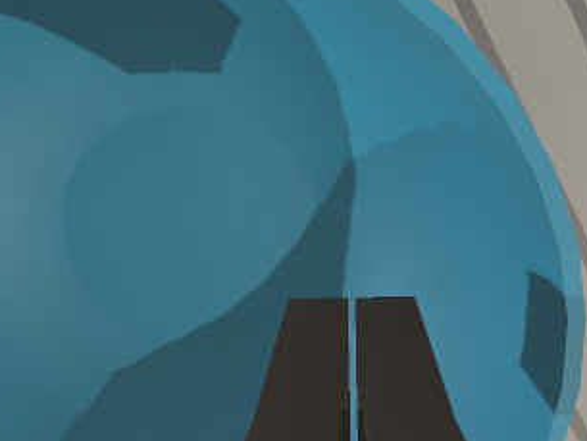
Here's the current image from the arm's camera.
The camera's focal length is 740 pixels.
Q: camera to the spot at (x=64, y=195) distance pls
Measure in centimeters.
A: The depth is 17.9 cm.
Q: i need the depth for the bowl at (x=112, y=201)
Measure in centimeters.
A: 17.8 cm or so.
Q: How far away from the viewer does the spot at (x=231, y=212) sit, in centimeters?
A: 17.7 cm, roughly.
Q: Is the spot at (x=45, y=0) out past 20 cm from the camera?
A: no
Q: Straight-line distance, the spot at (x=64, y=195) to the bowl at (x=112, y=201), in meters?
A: Looks like 0.011 m.
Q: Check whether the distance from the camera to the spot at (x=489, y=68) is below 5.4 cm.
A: no
